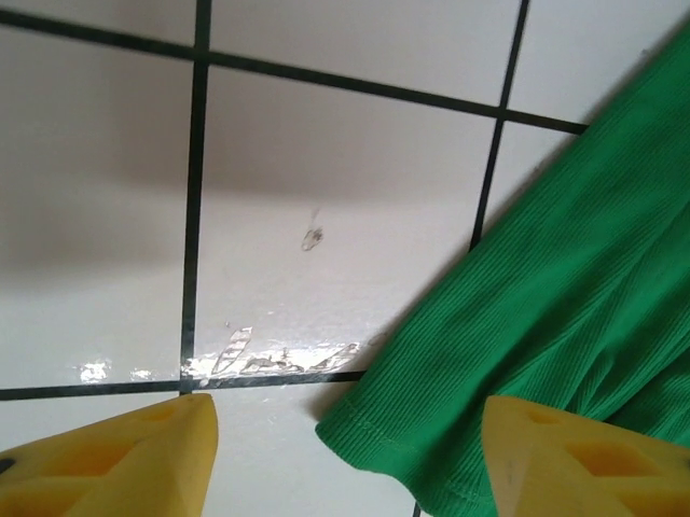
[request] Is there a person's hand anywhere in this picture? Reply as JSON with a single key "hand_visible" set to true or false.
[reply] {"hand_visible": false}
[request] Can you tell if the spot at pixel (628, 88) is more than 400 mm away from the camera?
[reply] no
[request] What's the camera depth reading for the cloth at pixel (561, 280) (millimeters)? Number only.
[reply] 170
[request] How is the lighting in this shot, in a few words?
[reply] Uneven, with soft shadows and some glare
[request] What's the distance from my viewpoint to the spot at pixel (486, 65) (millimeters)? Number only.
[reply] 141
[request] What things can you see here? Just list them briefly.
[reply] Green ribbed fabric, white tiles with dark grout, yellow gripper fingers
[request] Need to know the nearer one: the spot at pixel (236, 444) or the spot at pixel (164, 17).
[reply] spot at pixel (164, 17)
